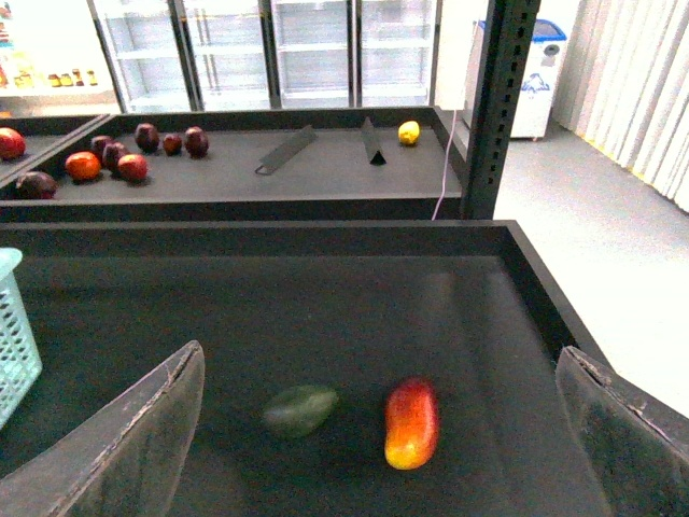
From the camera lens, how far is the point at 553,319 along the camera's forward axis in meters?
0.647

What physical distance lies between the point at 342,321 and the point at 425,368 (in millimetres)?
162

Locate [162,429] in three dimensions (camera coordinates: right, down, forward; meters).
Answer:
(-0.034, 0.031, 0.079)

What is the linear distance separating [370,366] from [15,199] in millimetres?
1039

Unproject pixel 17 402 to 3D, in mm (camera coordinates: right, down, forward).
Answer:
(-438, 186, 569)

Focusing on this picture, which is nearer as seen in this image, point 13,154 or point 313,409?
point 313,409

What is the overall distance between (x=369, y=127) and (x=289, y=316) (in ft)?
3.072

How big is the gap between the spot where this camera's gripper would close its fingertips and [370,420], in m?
0.478

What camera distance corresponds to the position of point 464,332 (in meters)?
0.689

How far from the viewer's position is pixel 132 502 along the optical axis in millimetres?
72

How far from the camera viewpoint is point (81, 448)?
6.6 centimetres

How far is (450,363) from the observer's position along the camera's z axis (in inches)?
24.82

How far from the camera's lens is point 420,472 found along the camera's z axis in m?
0.487

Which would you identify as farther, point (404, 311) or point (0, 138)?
point (0, 138)

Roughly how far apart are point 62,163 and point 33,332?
0.787 meters

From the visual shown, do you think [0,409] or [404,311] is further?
[404,311]

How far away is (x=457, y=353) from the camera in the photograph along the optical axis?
2.127 feet

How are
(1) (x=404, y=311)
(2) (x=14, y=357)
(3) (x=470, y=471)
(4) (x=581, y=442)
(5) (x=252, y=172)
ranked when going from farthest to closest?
(5) (x=252, y=172), (1) (x=404, y=311), (2) (x=14, y=357), (3) (x=470, y=471), (4) (x=581, y=442)

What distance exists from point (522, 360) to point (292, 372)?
34.0cm

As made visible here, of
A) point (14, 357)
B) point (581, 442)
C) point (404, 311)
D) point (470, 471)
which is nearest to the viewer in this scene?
point (581, 442)

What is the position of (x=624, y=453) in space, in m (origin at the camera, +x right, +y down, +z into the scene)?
(0.052, 0.035, 0.078)

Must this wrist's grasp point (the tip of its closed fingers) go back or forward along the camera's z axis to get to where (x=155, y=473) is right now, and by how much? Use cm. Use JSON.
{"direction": "back", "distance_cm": 2.1}

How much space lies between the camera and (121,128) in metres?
1.560

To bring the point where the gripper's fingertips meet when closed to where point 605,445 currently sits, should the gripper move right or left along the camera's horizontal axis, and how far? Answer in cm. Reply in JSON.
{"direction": "right", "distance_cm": 4.3}

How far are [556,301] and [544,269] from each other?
8.5 centimetres

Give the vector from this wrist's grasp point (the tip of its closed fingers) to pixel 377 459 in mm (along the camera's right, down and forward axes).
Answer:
(30, 206, 399)

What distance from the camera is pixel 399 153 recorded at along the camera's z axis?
52.93 inches
